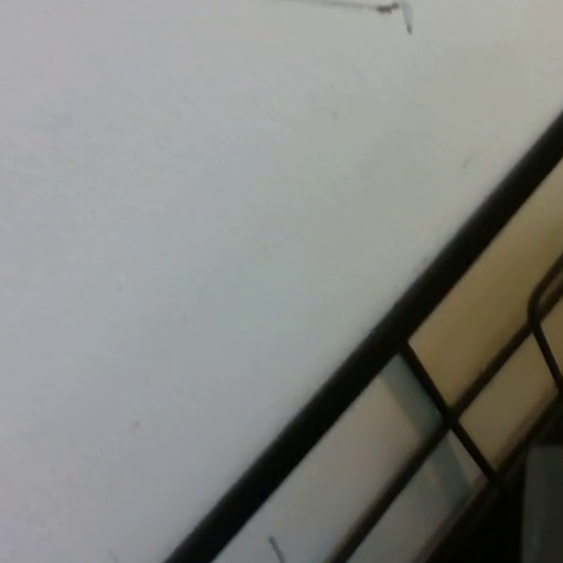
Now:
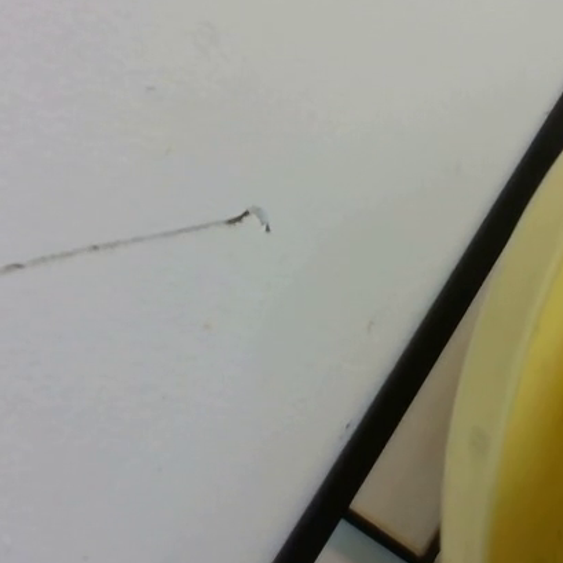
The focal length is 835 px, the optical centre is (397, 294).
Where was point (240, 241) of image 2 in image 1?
[383, 33]
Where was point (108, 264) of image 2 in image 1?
[268, 16]
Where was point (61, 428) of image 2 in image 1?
[190, 176]
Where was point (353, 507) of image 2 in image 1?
[410, 341]
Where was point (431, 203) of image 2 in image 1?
[547, 53]
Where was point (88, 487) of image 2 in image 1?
[200, 246]
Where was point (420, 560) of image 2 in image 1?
[449, 411]
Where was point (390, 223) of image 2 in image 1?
[509, 62]
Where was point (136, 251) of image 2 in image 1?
[296, 10]
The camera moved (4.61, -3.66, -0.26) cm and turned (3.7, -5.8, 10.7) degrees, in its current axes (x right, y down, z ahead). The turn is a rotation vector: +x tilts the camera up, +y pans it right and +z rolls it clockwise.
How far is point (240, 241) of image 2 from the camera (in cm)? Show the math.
Same point in image 1: (383, 33)
Lens distortion: small
With the camera's turn undone = (383, 33) rotated by (-3.7, 5.8, -10.7) degrees = (424, 90)
Shift in x = 424 - 240 = 184 px
Pixels from centre = 424 - 397 = 27 px
Depth = (focal length * move right - pixels from centre * move ahead) / shift = (835 * 4.61 - 27 * (-0.26)) / 184 = (3849.35 - (-7.02)) / 184 = 3856.37 / 184 = 21.0 cm
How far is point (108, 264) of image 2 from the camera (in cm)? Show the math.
Same point in image 1: (268, 16)
Lens distortion: small
With the camera's turn undone = (268, 16) rotated by (-3.7, 5.8, -10.7) degrees = (312, 98)
Shift in x = 312 - 108 = 204 px
Pixels from centre = 312 - 397 = -85 px
Depth = (focal length * move right - pixels from centre * move ahead) / shift = (835 * 4.61 - (-85) * (-0.26)) / 204 = (3849.35 - 22.1) / 204 = 3827.25 / 204 = 18.8 cm
